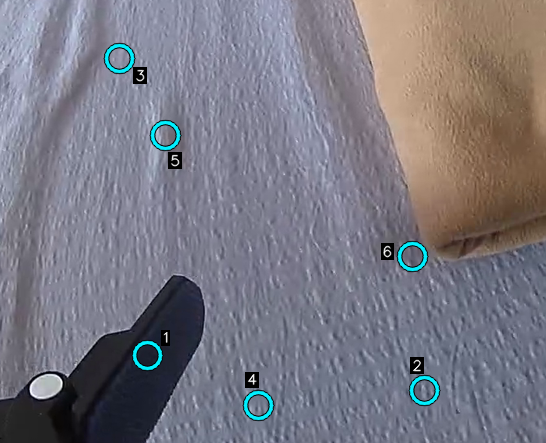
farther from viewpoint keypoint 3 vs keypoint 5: Keypoint 3
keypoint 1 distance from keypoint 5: 9.9 centimetres
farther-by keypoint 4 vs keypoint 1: 3.0 centimetres
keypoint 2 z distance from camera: 11.9 centimetres
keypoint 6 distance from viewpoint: 13.7 centimetres
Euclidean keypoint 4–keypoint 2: 4.2 centimetres
